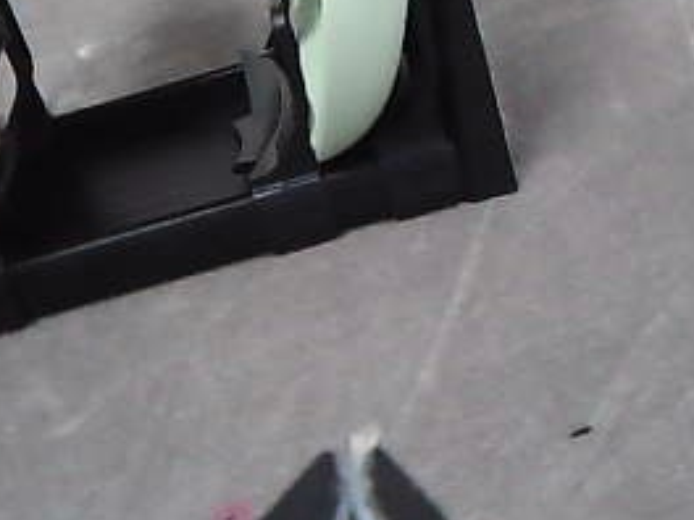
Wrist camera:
camera depth of the spot at (9,27): 0.449 m
viewer distance to the spot at (190,502): 0.312 m
the spot at (251,282) vs the spot at (479,510) nearer: the spot at (479,510)
